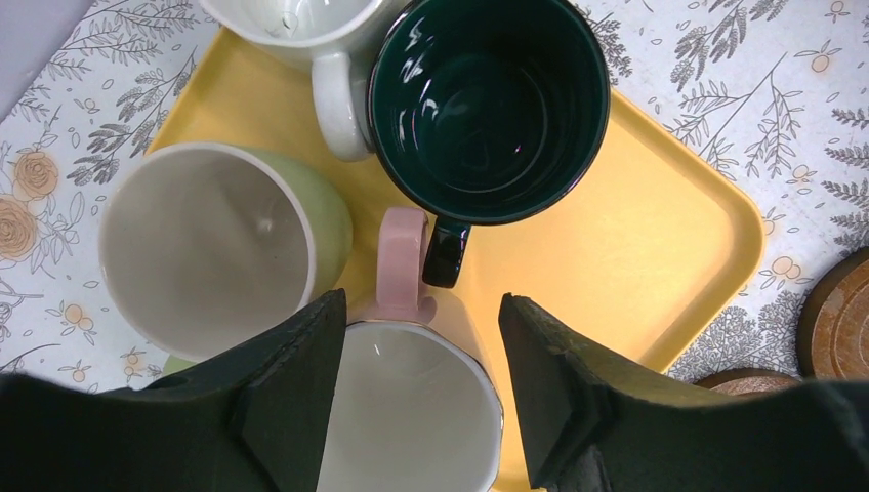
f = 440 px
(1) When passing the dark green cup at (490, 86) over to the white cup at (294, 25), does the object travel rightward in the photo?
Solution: no
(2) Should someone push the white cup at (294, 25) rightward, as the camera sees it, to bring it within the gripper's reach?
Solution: yes
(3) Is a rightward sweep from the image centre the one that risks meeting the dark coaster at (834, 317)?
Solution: yes
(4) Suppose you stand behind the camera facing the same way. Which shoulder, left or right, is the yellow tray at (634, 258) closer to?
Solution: right
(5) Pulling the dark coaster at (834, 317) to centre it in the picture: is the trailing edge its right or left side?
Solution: right
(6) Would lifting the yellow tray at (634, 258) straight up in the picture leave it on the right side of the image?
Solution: yes
